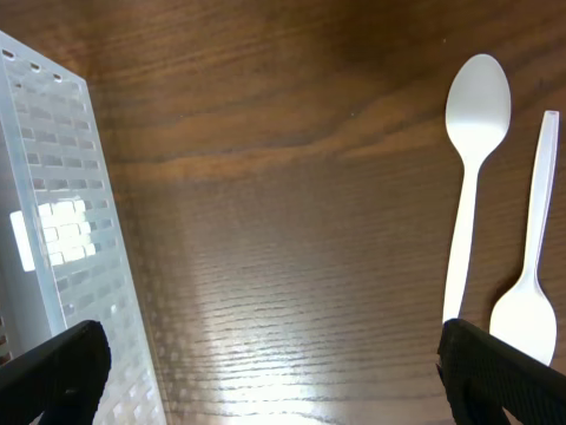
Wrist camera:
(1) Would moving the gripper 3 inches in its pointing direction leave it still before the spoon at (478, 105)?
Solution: yes
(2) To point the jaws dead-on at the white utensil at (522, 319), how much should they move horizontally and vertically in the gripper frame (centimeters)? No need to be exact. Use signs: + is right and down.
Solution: [16, 9]
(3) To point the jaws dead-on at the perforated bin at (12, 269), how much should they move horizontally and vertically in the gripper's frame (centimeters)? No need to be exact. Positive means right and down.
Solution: [-19, 9]
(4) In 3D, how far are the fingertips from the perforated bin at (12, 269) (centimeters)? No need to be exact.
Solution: 27
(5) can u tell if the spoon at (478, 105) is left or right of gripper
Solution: right
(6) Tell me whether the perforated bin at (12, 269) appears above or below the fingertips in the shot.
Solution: above
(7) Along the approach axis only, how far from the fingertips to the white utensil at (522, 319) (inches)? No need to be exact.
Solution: 4
